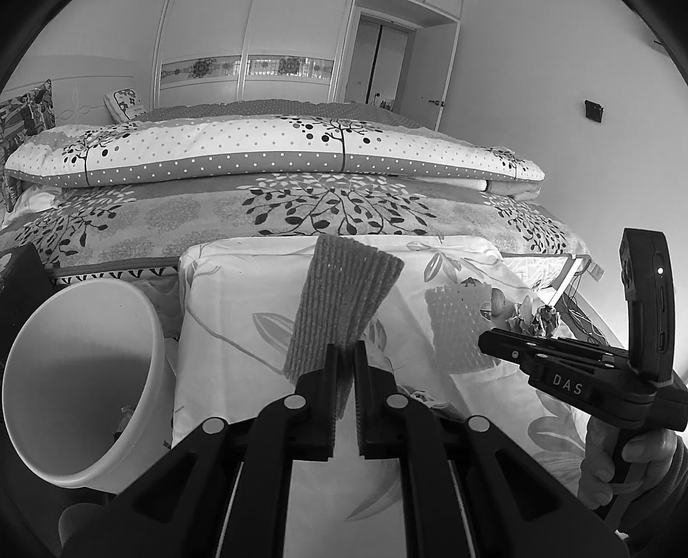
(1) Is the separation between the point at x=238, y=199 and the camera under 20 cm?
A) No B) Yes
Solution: A
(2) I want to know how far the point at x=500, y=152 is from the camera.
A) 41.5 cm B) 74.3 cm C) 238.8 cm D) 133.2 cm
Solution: B
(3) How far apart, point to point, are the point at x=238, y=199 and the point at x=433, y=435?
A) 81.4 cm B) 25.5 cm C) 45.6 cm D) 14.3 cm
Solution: C
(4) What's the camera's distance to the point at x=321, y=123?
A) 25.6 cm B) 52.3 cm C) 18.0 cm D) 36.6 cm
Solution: B
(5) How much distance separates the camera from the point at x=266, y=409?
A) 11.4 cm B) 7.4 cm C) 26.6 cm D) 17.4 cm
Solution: B
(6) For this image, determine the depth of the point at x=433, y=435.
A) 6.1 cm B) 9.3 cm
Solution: A
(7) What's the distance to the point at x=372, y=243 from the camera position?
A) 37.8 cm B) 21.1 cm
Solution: A
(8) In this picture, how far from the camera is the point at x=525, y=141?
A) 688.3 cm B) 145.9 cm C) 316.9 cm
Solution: B
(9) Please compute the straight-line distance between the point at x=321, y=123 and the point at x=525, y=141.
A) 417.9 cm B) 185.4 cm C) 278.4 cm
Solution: B
